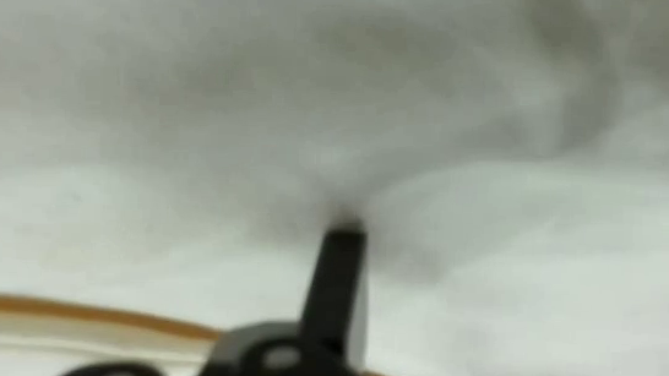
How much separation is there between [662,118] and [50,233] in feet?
0.330

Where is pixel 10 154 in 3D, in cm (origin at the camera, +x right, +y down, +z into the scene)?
(-4.6, -0.5, 13.6)

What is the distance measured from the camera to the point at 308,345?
0.387 feet

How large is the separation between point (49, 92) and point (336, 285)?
0.048m

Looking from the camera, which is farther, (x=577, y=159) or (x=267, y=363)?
(x=577, y=159)

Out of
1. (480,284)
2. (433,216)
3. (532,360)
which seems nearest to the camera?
(433,216)

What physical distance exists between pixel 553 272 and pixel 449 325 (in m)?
0.026

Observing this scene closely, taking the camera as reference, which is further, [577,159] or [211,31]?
[577,159]

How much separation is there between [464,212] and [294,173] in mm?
32

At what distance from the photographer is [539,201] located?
0.157 m

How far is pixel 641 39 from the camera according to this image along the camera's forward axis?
0.128 m

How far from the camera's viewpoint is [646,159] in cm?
14.8

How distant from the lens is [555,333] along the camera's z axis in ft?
0.647

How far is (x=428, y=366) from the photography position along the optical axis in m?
0.204

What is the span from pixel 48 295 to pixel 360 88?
2.92 inches

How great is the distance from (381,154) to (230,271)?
42mm

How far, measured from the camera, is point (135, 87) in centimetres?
13.1

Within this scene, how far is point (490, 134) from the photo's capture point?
0.141 metres

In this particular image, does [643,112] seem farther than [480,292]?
No

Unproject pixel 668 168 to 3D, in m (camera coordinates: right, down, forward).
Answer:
(0.058, -0.003, 0.150)

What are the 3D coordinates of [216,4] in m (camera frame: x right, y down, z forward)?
(-0.015, -0.024, 0.121)

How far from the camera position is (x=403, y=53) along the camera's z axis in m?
0.128

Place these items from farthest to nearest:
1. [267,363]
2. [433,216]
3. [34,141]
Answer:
[433,216]
[34,141]
[267,363]
